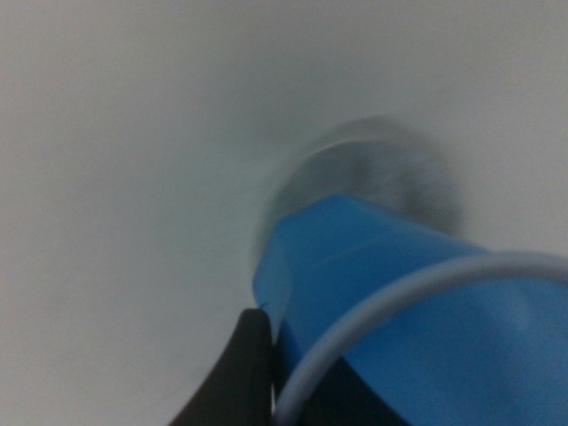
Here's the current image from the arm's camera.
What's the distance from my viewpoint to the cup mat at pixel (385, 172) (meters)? 0.212
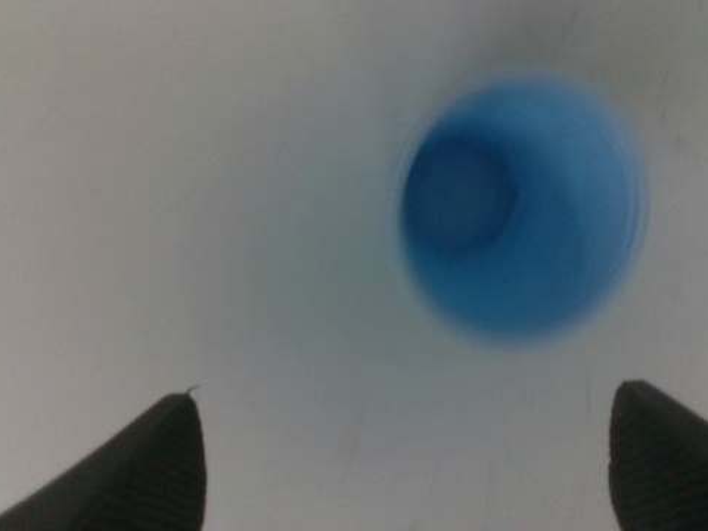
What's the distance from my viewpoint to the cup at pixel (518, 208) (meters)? 0.237
